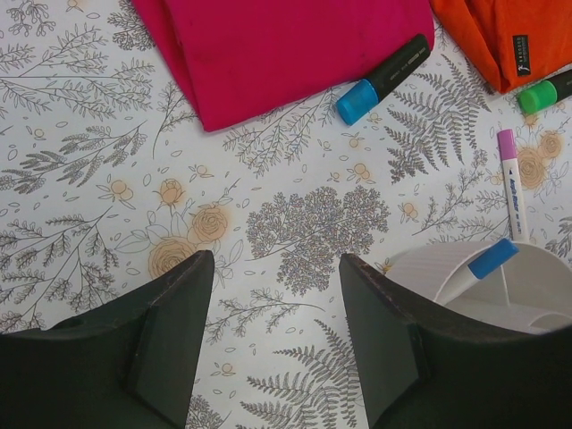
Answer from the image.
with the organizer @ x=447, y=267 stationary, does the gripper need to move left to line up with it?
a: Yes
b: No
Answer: b: No
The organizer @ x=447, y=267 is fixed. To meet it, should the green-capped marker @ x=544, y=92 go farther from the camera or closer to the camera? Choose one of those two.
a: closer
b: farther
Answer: a: closer
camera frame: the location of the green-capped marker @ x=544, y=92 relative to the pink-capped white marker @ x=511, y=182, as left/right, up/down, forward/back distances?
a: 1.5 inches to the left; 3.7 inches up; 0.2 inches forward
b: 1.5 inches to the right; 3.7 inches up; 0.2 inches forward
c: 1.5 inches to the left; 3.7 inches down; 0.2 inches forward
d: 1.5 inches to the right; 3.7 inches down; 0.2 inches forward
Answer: b: 1.5 inches to the right; 3.7 inches up; 0.2 inches forward
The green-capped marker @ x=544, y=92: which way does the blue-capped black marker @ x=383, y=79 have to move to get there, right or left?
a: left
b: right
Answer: b: right
